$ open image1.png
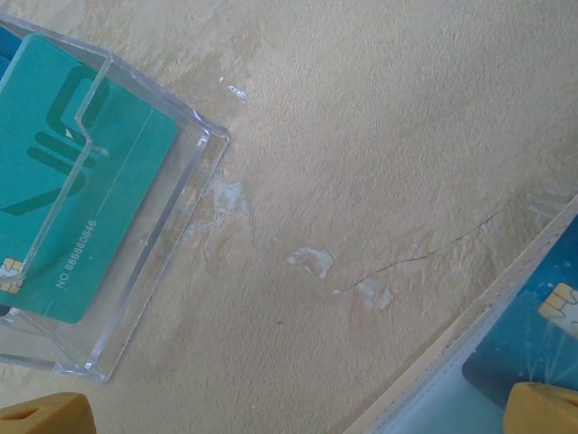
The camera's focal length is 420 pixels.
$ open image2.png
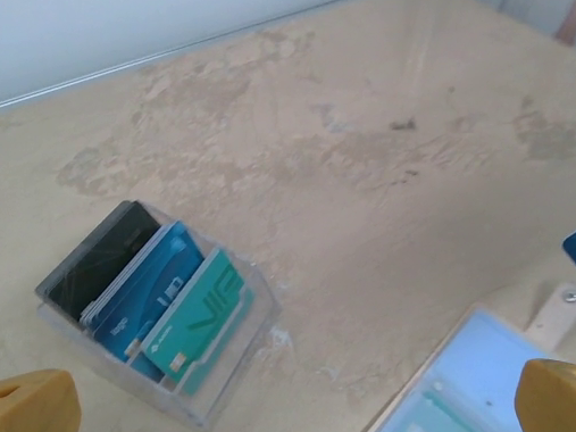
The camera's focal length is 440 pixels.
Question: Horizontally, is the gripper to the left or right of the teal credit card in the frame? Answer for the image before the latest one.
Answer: Right

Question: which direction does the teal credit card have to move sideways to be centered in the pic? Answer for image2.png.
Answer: Right

